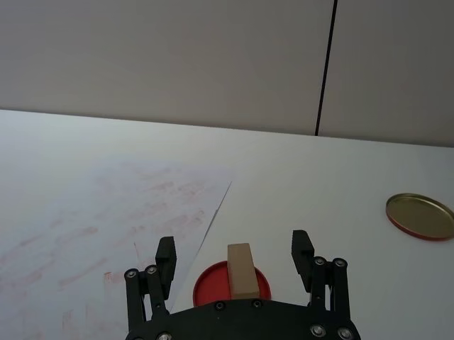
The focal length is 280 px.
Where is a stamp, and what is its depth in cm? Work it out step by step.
Pixel: (241, 268)
Edge pixels: (228, 273), (255, 269)
Span in the image = √((255 - 228)² + (273 - 269)²) = 27 px
Real span ≈ 2.1 cm
Depth = focal length · real span / span in the image = 280 · 2.1 / 27 = 21.8 cm
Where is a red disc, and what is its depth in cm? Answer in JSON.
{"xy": [213, 284], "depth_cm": 24.2}
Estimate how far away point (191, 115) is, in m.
0.49
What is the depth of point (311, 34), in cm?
36.5
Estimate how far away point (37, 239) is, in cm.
30.0
